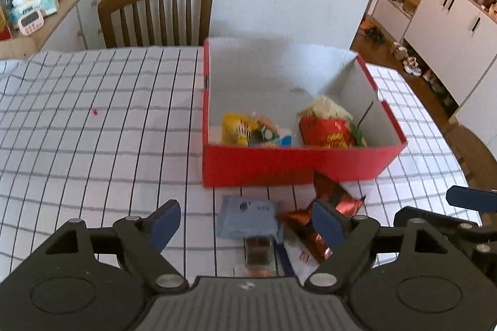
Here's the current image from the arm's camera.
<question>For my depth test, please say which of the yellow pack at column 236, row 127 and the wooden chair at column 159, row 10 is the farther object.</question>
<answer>the wooden chair</answer>
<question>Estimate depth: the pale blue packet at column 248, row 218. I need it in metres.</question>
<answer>0.322 metres</answer>
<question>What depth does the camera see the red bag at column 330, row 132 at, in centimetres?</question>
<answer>36.9 centimetres</answer>
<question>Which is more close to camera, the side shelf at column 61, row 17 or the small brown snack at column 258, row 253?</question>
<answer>the small brown snack</answer>
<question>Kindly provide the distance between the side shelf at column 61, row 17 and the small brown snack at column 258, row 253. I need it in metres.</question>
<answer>0.808 metres</answer>
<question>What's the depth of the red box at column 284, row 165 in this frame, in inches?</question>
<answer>12.5 inches</answer>
